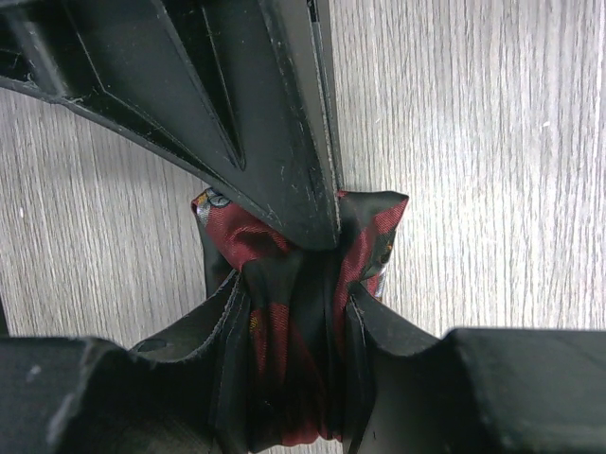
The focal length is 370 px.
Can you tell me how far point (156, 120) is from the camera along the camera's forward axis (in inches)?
3.79

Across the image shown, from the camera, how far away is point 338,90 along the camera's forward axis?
6.05 inches

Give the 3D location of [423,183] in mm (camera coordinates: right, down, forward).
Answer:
(50, -19, 154)

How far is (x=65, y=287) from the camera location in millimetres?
179

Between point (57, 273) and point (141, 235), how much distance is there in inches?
1.92

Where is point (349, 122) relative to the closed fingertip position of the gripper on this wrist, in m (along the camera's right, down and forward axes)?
(0.022, -0.063, 0.005)

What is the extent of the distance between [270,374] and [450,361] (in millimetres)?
81

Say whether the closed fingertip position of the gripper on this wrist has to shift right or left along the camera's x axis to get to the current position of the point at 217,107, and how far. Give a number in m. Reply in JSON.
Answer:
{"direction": "left", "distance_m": 0.017}

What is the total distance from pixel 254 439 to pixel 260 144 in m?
0.087

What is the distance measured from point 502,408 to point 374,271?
92mm

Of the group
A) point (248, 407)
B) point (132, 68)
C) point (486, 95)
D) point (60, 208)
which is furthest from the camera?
point (60, 208)

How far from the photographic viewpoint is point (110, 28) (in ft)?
0.271

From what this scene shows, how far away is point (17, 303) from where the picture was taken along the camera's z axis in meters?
0.183

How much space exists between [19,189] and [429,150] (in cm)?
18.9

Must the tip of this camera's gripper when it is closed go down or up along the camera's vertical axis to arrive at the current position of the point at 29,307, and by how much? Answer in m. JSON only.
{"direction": "down", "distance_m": 0.021}

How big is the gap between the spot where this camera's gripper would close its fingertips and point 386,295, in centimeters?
4.3

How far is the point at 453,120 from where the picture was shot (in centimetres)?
15.0

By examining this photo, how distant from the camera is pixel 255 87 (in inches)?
3.30

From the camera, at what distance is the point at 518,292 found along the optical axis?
0.156 meters

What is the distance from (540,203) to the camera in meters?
0.150

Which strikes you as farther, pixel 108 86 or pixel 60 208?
pixel 60 208

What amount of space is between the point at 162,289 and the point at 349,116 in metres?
0.115

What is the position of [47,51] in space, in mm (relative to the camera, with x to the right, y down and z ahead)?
(-57, -40, 82)

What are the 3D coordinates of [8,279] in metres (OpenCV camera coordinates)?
(-0.146, 0.025, 0.182)

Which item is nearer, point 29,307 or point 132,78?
point 132,78

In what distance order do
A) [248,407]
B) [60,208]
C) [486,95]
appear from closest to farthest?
[248,407] < [486,95] < [60,208]
